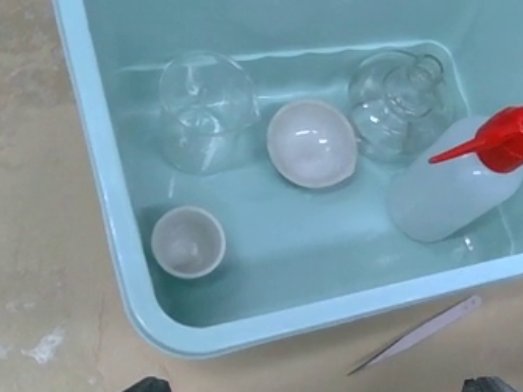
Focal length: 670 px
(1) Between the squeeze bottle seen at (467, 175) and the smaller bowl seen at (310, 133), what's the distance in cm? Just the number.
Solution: 12.7
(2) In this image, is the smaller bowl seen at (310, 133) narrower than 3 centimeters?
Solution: No.
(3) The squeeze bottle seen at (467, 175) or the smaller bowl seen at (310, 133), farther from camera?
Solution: smaller bowl
